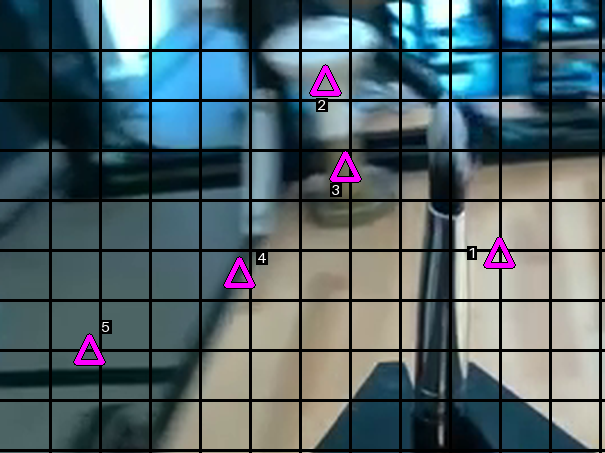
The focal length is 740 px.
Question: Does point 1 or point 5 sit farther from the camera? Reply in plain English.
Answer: From the camera's viewpoint, the farther of point 1 and point 5 is point 5.

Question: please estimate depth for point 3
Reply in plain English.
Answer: Point 3 appears at a camera distance of 70.6 cm.

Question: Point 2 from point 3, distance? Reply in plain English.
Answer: The vector from point 2 to point 3 has a length of 8.9 cm.

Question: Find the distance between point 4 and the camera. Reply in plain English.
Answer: Point 4 lies at roughly 66.8 cm from the camera.

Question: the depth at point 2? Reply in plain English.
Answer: The scene depth at point 2 is 65.5 cm.

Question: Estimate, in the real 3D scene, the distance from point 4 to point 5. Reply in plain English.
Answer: The direct distance between point 4 and point 5 works out to 150.4 cm.

